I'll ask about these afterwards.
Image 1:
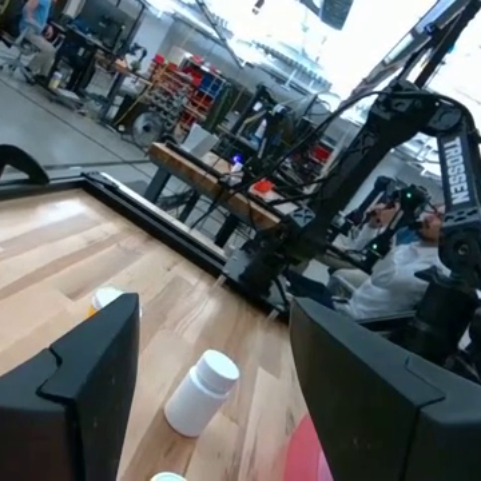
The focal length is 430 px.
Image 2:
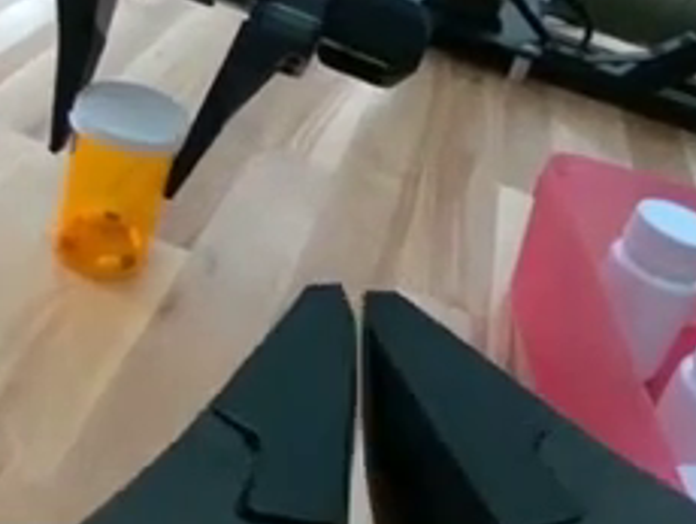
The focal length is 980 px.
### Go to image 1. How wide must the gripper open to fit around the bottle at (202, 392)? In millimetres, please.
40 millimeters.

